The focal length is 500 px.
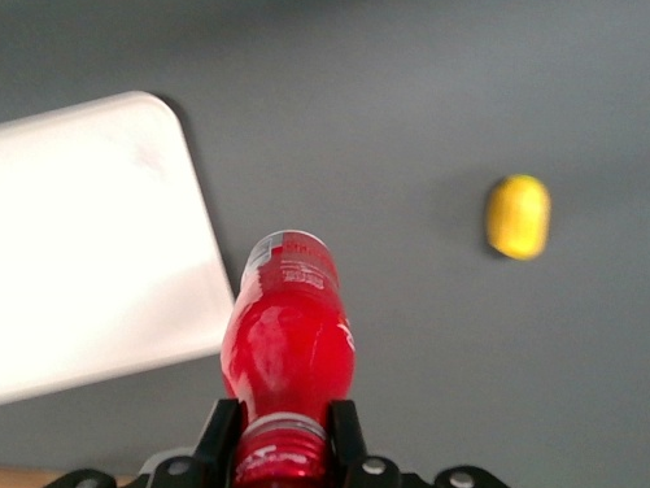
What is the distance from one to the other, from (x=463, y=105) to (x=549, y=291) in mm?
222

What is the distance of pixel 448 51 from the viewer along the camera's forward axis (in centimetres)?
47.2

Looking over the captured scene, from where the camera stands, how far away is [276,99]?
470mm

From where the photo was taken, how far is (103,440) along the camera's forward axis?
0.55m

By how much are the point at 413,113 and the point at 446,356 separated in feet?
0.87

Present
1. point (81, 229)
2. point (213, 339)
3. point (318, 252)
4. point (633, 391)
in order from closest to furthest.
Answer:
point (318, 252) → point (81, 229) → point (213, 339) → point (633, 391)

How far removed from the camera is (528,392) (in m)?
0.58

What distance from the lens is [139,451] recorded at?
55.6 cm

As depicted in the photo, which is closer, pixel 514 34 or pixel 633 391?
pixel 514 34

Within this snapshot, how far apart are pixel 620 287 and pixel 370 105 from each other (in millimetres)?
340

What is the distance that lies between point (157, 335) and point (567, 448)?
499mm

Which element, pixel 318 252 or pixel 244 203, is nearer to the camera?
pixel 318 252

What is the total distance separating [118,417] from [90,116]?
32.3cm

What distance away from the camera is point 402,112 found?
0.48 m

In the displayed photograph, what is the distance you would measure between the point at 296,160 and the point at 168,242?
15.2 centimetres

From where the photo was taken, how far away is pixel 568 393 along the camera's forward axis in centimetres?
58.1

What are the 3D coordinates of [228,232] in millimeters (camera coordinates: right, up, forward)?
(-96, 11, 499)

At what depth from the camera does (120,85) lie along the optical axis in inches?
17.91

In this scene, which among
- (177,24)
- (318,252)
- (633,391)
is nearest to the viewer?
(318,252)

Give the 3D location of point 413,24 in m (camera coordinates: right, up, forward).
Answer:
(0.080, 0.201, 0.463)

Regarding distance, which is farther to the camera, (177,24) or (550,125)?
(550,125)

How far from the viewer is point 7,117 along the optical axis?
0.45 meters

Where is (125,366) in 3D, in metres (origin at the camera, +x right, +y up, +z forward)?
(-0.215, -0.132, 0.527)
